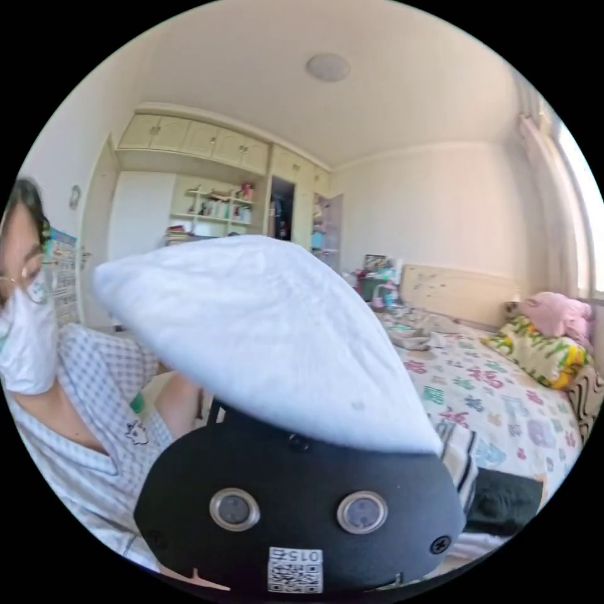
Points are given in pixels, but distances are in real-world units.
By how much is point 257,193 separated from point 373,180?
1.658 m

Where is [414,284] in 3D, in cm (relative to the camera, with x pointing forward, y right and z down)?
(182.1, 131.8, -25.3)

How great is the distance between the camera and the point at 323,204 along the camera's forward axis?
2.645 metres

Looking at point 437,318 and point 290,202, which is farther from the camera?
point 290,202

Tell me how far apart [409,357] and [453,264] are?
1.525 meters

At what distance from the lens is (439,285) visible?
1607 mm

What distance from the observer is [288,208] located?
231.8cm

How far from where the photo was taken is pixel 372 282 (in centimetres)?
194.6

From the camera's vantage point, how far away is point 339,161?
228.1 centimetres

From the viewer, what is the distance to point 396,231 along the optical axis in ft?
6.408

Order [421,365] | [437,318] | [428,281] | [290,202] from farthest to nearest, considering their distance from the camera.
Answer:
[290,202]
[428,281]
[437,318]
[421,365]

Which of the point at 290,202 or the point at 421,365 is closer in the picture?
the point at 421,365

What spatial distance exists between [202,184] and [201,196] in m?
0.187

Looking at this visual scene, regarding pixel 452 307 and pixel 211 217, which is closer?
pixel 452 307

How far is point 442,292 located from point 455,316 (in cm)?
29.9

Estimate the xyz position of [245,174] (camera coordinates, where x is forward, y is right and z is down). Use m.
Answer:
(1.844, -0.728, -1.681)

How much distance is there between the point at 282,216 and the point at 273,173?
0.603 metres

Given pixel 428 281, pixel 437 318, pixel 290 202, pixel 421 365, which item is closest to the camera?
pixel 421 365

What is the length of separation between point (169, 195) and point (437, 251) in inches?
129.66

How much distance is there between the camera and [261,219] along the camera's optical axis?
2093mm

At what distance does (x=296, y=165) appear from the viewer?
207.1cm

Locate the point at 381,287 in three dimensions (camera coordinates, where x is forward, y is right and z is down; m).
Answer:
(1.849, 0.881, -0.199)

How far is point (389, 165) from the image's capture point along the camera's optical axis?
5.957ft
